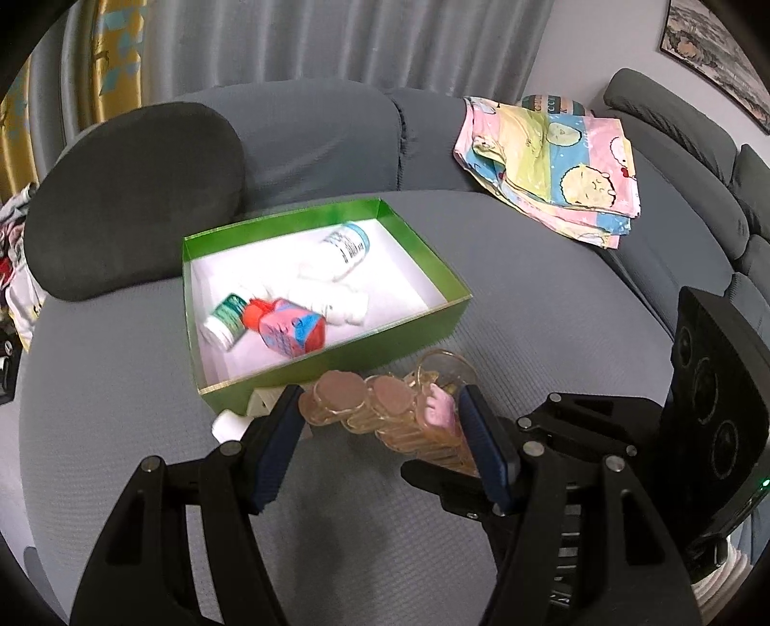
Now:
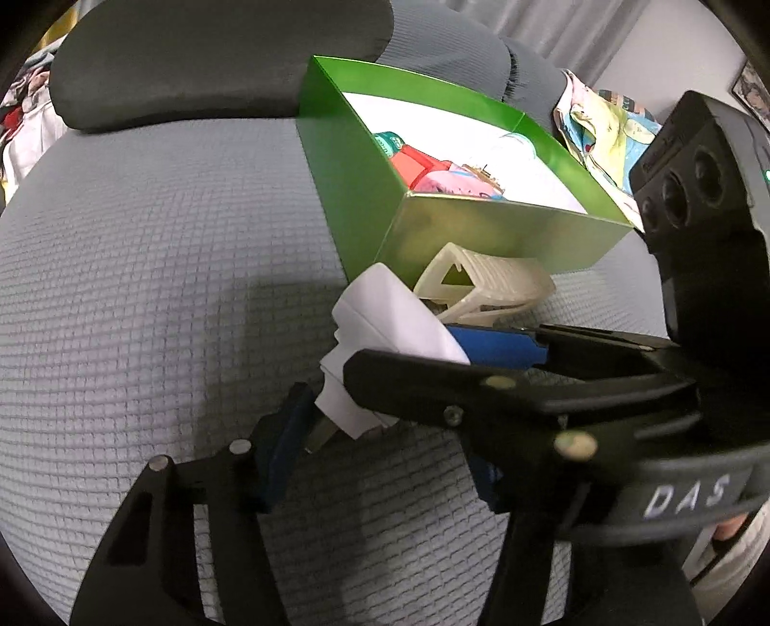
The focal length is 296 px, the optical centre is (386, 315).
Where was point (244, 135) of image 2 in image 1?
[162, 300]
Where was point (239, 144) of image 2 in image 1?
[159, 311]
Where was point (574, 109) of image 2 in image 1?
[476, 142]
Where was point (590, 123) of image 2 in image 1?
[495, 152]
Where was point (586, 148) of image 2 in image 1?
[499, 176]
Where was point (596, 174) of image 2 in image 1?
[517, 197]
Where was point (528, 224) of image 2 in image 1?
[279, 372]
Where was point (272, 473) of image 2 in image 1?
on the gripper
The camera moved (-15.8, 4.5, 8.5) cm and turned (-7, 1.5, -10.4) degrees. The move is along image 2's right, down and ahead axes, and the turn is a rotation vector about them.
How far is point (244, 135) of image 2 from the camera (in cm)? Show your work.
In image 1: (162, 300)
Lens distortion: too large to triangulate
Estimated depth ≈ 19.0 cm
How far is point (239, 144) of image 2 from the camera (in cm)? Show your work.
In image 1: (159, 311)
Lens distortion: too large to triangulate
Estimated depth ≈ 18.1 cm
